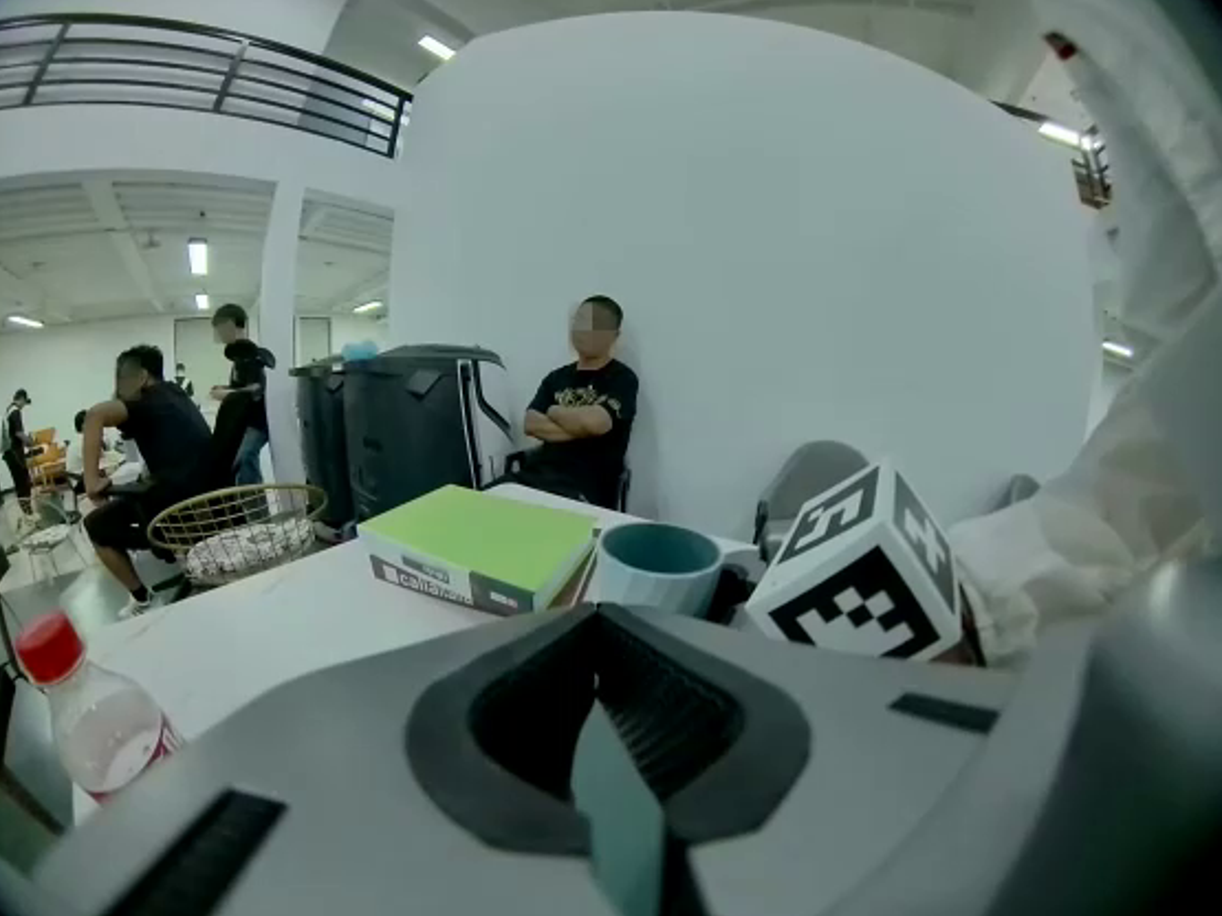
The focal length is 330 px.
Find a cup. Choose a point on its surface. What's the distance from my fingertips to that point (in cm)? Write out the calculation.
Where the fingertips would meet: at (610, 590), depth ≈ 11.0 cm
Cup: at (655, 562), depth ≈ 23.7 cm
Forward = object depth - fingertip depth = 23.7 - 11.0 = 12.7 cm
Right of the fingertips ≈ 4.2 cm
Down from the fingertips ≈ 4.0 cm
Straight-line distance = √(forward² + right² + down²) = √(12.7² + 4.2² + 4.0²) = 14.0 cm
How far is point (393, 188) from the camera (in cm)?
214.3
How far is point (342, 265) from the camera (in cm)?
357.6
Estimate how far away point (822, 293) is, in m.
0.950
